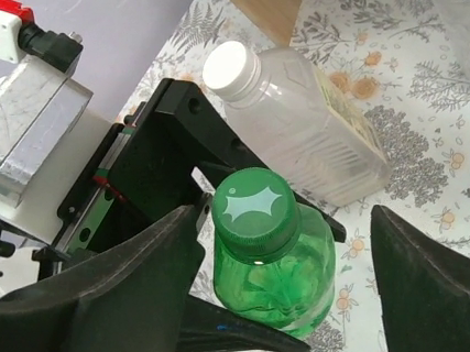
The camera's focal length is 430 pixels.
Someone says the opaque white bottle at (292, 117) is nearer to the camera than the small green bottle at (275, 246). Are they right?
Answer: No.
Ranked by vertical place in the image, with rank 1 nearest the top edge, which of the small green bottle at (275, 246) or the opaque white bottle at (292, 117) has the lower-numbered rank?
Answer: The opaque white bottle.
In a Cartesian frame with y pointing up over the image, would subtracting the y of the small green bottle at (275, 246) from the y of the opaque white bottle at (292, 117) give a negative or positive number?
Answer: Positive.
